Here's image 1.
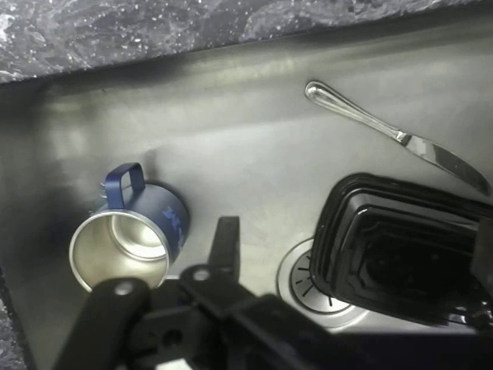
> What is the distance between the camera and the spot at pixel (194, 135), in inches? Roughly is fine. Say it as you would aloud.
eighteen inches
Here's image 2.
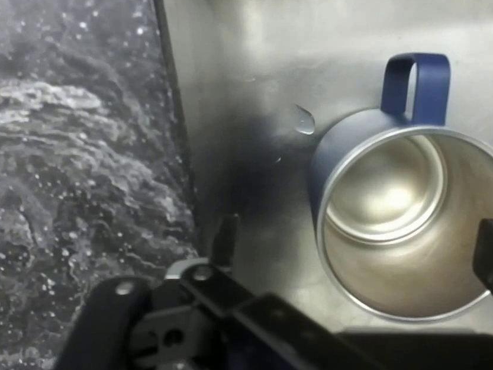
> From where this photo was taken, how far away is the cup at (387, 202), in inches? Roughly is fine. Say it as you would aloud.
eleven inches
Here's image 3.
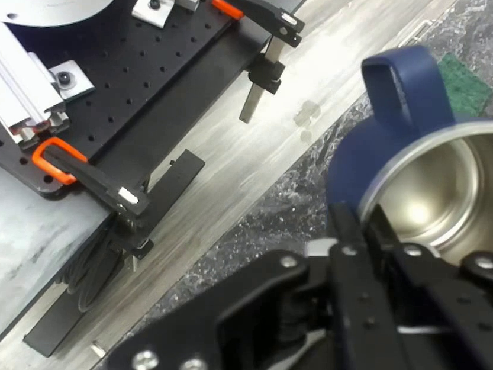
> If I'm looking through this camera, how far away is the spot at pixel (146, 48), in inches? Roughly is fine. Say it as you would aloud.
eighteen inches
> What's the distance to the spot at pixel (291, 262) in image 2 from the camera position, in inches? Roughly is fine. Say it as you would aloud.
eleven inches
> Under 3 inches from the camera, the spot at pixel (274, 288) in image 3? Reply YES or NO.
NO
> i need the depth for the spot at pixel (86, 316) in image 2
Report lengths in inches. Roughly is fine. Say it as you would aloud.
four inches
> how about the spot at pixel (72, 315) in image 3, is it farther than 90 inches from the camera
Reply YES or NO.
NO
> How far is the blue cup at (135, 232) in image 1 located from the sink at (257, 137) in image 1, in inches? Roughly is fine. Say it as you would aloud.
seven inches
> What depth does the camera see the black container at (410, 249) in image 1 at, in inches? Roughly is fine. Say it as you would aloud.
sixteen inches
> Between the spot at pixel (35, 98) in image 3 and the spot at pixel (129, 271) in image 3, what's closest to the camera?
the spot at pixel (35, 98) in image 3
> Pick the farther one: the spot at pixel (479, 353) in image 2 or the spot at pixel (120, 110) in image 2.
the spot at pixel (120, 110) in image 2
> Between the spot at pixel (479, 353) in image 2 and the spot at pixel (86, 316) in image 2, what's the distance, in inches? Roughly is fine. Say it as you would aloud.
three inches
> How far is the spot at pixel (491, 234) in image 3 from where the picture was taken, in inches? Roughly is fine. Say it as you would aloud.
eight inches
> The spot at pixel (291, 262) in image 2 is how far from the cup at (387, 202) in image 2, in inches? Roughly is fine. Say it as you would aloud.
three inches
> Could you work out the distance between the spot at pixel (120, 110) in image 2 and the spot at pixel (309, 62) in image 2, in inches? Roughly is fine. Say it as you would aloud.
six inches
